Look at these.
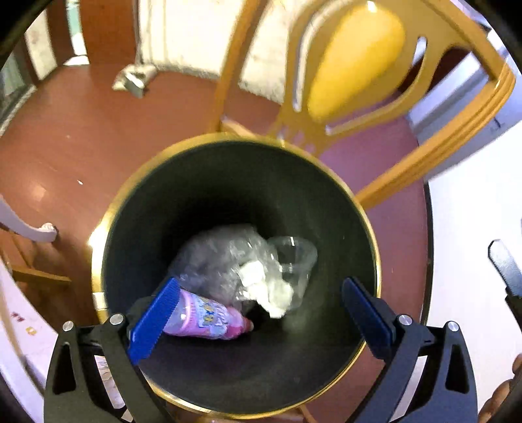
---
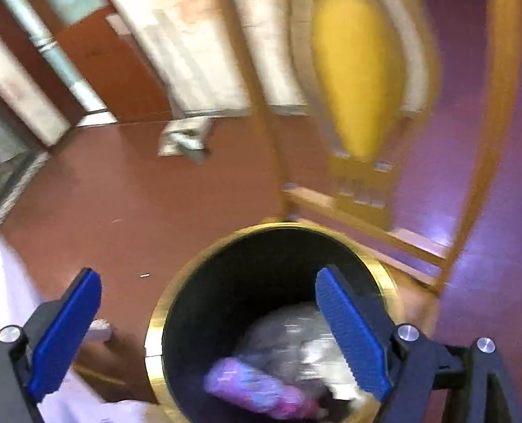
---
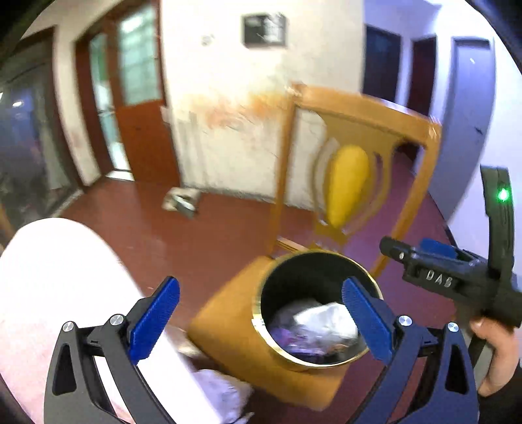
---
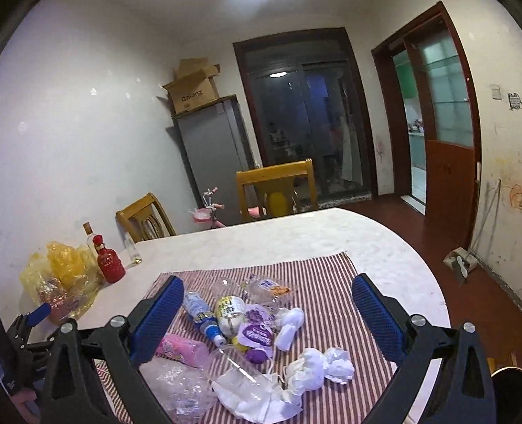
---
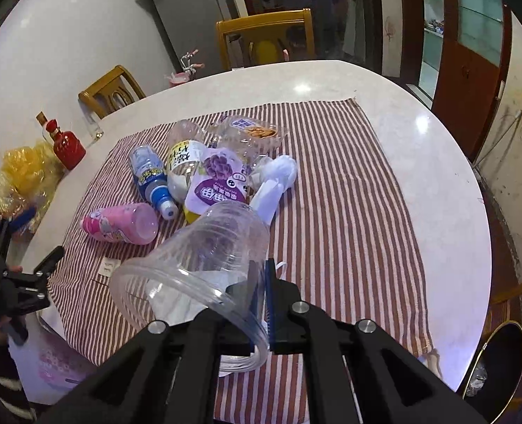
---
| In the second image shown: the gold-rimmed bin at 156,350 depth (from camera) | 30.1 cm. |
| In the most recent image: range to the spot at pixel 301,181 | 27.6 cm. |
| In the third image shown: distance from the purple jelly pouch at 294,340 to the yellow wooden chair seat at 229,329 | 22.9 cm. |
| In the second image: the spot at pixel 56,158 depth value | 233.4 cm. |
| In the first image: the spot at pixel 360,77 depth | 23.3 cm. |
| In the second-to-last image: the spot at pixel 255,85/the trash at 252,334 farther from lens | The spot at pixel 255,85. |
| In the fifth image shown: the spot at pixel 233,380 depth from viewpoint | 15.7 cm. |
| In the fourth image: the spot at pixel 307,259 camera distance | 57.6 cm. |
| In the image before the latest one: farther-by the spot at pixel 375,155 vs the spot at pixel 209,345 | 216.0 cm. |
